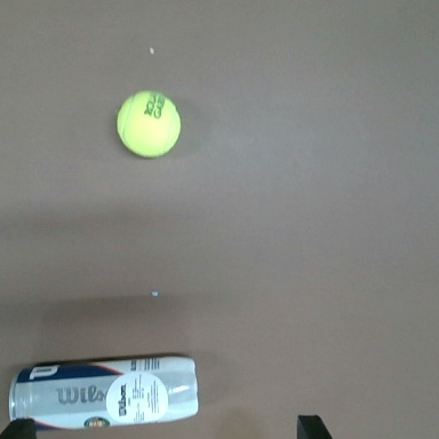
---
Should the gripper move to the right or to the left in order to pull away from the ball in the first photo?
Right
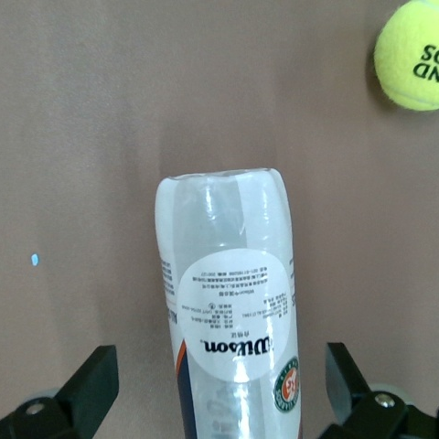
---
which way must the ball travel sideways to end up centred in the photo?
Left
